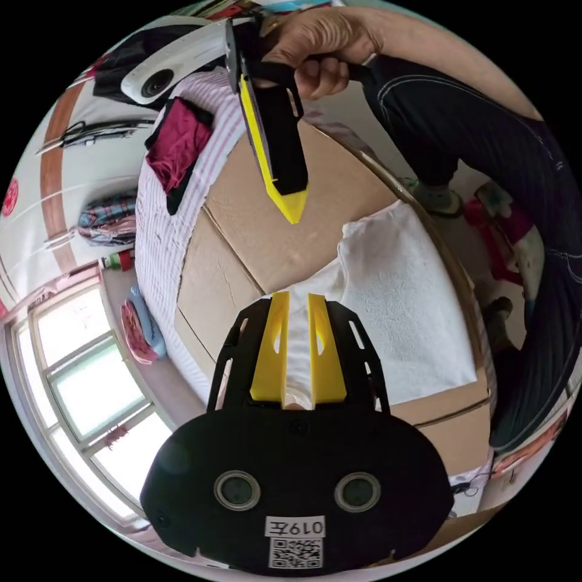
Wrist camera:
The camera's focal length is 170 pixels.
Along the camera's viewing axis, the surface at (163,390) is 6 feet out.
Measured from the camera, the farther of the surface at (193,394) and the surface at (190,337) is the surface at (193,394).
Of the surface at (180,403) and the surface at (182,277), the more remote from the camera is the surface at (180,403).
Between the surface at (165,352) and the surface at (435,263), the one lying at greater depth is the surface at (165,352).
